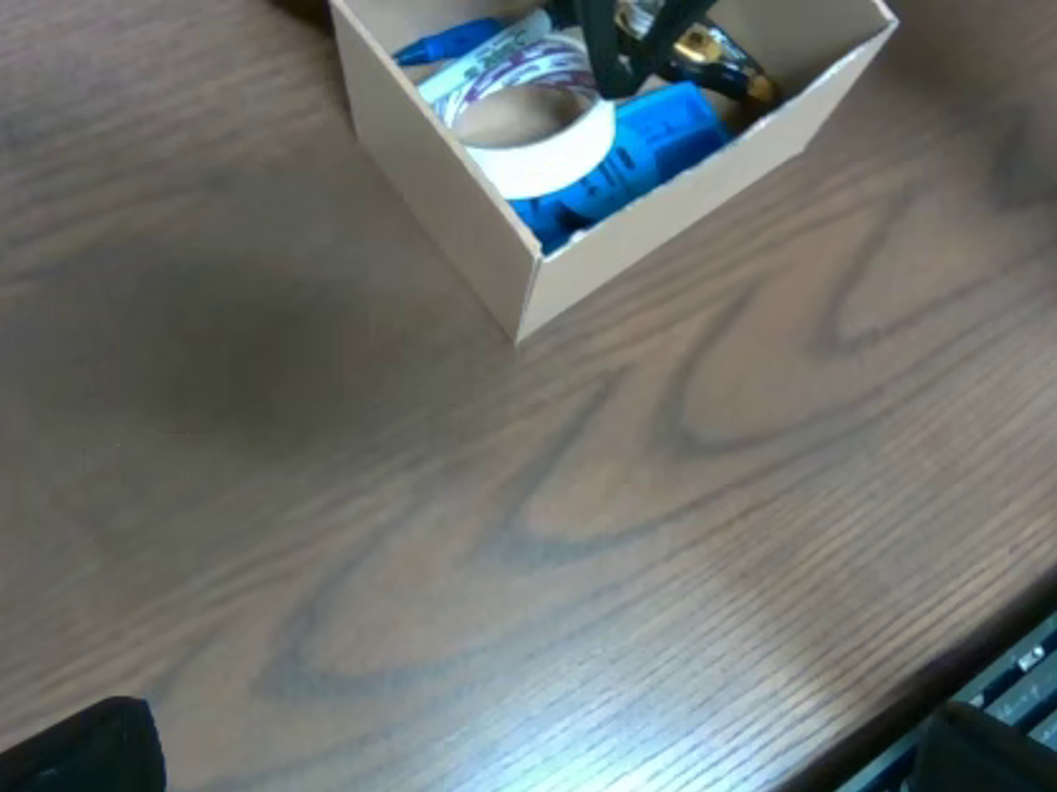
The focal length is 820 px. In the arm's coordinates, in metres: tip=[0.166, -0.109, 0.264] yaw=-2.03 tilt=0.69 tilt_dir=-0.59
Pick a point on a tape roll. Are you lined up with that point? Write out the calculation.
Tape roll: at (533, 167)
Going straight down, the gripper lands at: (461, 669)
Gap right in the image ≈ 0.024 m
Gap up in the image ≈ 0.216 m
Image right, in the arm's axes = (cos(yaw), sin(yaw)) = (cos(-2.03), sin(-2.03)) = (-0.443, -0.896)
Image up, in the arm's axes = (-sin(yaw), cos(yaw)) = (0.896, -0.443)
Move = gap right × image right + gap up × image up = 0.024 × (-0.443, -0.896) + 0.216 × (0.896, -0.443) = (0.183, -0.117) m
Target = tip + move = (0.166, -0.109) + (0.183, -0.117) = (0.349, -0.226) m
Length of the move = √(0.183² + (-0.117)²) = 0.217 m
Lined up (within 0.02 m)? 0.217 ≥ 0.02, so no
